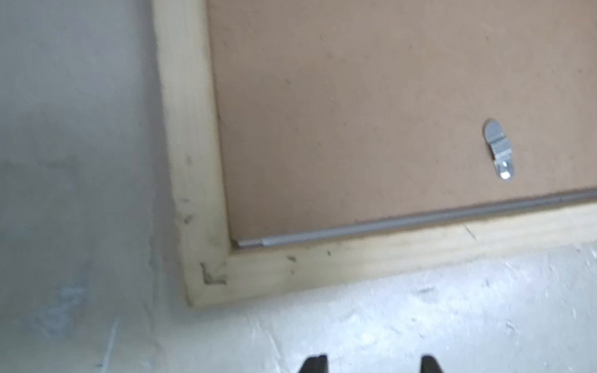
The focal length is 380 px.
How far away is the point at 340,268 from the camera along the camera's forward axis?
0.466ft

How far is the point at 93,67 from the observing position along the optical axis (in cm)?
14.7

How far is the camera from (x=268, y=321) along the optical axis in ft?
0.503

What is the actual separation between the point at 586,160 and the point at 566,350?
0.083m

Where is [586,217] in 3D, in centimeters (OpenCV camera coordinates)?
(12.9, 1.3, 14.7)

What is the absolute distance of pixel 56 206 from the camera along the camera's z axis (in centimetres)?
15.1

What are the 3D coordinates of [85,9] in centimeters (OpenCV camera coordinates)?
(-7.2, -5.9, 14.6)

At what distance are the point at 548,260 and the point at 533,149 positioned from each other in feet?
0.158

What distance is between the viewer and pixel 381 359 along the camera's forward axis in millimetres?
154

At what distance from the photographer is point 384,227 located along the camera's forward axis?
0.482 ft

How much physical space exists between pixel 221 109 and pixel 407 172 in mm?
75

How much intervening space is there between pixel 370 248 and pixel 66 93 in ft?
0.391

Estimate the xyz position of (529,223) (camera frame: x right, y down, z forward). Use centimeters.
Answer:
(9.8, 1.5, 14.3)

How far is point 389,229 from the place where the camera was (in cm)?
14.6

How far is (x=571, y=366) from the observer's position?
6.16 inches

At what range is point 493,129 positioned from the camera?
5.77 inches

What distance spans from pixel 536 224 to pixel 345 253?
0.273ft
